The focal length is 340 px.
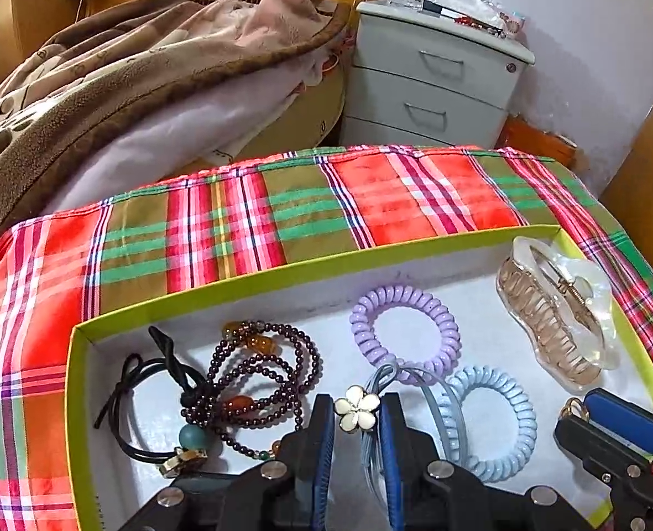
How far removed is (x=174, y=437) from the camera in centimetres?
11.9

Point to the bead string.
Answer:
(261, 378)

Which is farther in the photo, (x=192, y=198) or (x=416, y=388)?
(x=192, y=198)

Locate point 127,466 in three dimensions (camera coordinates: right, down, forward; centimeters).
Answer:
(-8.7, 7.9, 10.7)

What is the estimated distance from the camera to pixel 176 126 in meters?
0.367

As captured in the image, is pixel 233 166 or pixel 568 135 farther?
pixel 568 135

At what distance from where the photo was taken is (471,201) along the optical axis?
9.23 inches

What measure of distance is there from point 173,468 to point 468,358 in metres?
0.140

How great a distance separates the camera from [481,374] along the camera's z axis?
0.141 m

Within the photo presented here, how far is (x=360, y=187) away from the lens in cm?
22.8

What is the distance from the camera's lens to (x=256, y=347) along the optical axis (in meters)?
0.143

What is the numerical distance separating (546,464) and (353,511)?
0.097 m

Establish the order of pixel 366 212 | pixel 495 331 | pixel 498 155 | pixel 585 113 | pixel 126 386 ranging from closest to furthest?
1. pixel 126 386
2. pixel 495 331
3. pixel 366 212
4. pixel 498 155
5. pixel 585 113

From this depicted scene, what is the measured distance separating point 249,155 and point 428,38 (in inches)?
18.64

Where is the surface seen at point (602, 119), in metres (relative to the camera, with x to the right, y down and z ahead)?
(0.974, -0.593, 0.856)

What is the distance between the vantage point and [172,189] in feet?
0.714

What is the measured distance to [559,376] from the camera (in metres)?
0.144

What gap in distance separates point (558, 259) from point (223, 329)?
18.2 cm
